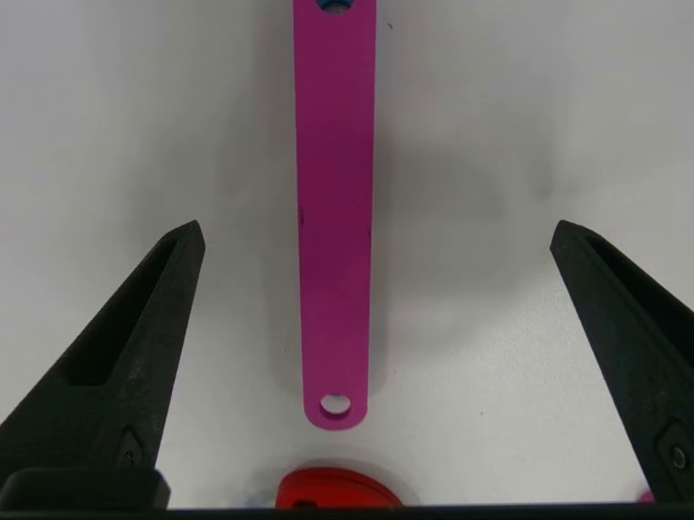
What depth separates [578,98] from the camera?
12.7cm

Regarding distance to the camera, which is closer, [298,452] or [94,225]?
[94,225]

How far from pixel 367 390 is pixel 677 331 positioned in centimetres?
8.4

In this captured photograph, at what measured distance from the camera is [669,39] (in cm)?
12.3

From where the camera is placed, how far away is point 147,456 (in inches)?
3.31

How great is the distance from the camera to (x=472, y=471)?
0.539 ft

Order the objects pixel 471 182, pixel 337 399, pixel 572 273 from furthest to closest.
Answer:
pixel 337 399 > pixel 471 182 > pixel 572 273

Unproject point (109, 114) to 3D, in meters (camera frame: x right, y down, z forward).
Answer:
(-0.067, -0.041, 0.130)

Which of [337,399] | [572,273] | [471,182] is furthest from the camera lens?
[337,399]

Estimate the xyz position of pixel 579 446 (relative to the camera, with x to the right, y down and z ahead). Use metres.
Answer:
(0.081, 0.065, 0.161)

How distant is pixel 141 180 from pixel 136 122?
0.016 metres

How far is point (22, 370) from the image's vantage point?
0.505ft

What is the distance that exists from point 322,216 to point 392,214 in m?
0.024

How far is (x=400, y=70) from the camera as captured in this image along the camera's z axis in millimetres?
126

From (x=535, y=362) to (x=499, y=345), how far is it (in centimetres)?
1.4

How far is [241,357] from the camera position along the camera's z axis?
5.98 inches

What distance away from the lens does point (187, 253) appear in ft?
0.361

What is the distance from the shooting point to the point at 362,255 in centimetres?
12.7

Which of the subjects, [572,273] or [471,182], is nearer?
[572,273]

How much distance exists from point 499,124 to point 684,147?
0.176ft

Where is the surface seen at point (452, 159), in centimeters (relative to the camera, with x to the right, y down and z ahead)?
(3.0, -2.9, 13.2)

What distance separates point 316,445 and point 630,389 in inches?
4.09
